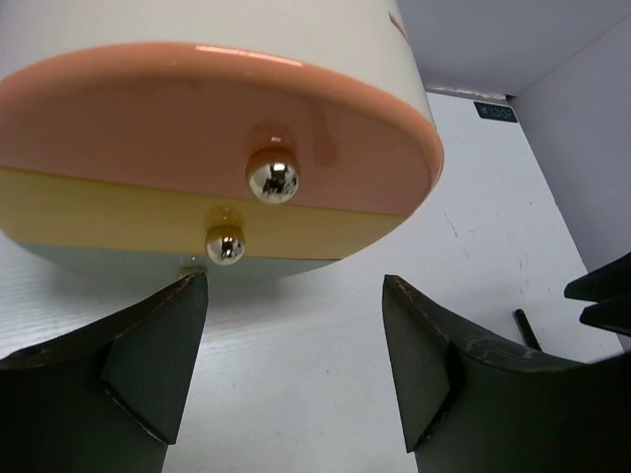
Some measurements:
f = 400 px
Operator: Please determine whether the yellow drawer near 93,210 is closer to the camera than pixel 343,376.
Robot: Yes
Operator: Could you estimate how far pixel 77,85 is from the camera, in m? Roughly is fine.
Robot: 0.12 meters
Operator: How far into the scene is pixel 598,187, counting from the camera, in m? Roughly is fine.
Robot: 0.67 meters
